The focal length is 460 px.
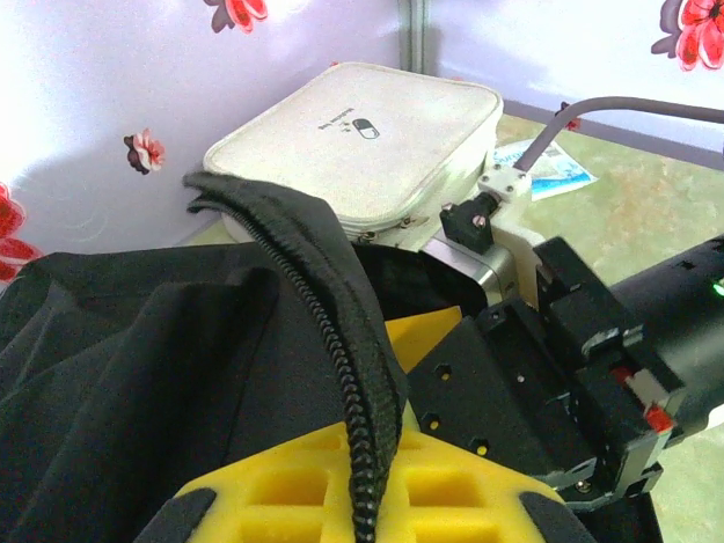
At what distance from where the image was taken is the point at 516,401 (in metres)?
0.142

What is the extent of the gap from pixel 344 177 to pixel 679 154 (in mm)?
438

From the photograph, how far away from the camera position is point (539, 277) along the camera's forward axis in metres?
0.152

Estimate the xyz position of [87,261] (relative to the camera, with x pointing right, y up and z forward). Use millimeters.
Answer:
(-210, 8, 344)

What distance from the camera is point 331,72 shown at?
535mm

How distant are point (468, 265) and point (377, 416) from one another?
0.142m

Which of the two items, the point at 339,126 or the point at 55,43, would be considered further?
the point at 339,126

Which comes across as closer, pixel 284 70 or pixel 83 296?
pixel 83 296

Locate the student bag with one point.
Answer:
(130,379)

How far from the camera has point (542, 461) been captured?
0.129m

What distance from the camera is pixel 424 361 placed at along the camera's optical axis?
160mm

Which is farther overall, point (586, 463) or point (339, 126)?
point (339, 126)

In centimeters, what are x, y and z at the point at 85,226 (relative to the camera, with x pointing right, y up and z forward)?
(-26.3, 4.3, 42.8)

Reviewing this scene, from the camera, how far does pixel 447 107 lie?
0.458 metres

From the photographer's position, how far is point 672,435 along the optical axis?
13.6cm

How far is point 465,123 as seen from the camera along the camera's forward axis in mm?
434

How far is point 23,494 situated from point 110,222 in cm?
28.1

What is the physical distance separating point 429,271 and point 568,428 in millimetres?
104
